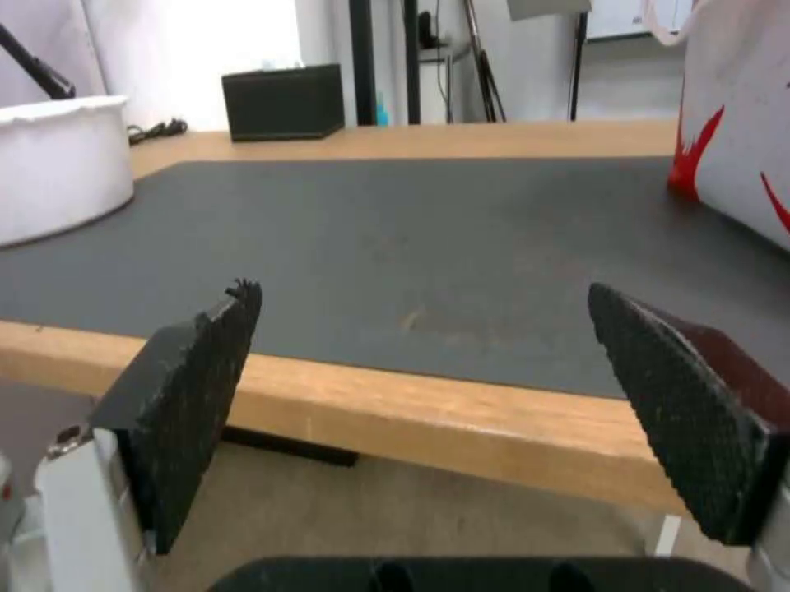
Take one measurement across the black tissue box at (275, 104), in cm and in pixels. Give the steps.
Physical size ≈ 22.5 cm
Endpoints: (226, 109), (342, 99)
Size in the image = √((342 − 226)² + (109 − 99)²) = 116 px
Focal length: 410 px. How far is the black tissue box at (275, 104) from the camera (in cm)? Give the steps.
Distance = focal length × physical size / size in the image = 410 × 22.5 / 116 = 79.5 cm
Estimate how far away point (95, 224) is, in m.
0.484
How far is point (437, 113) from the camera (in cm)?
190.0
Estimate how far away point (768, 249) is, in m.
0.318
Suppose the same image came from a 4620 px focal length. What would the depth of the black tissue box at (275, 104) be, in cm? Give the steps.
Distance = focal length × physical size / size in the image = 4620 × 22.5 / 116 = 896.1 cm
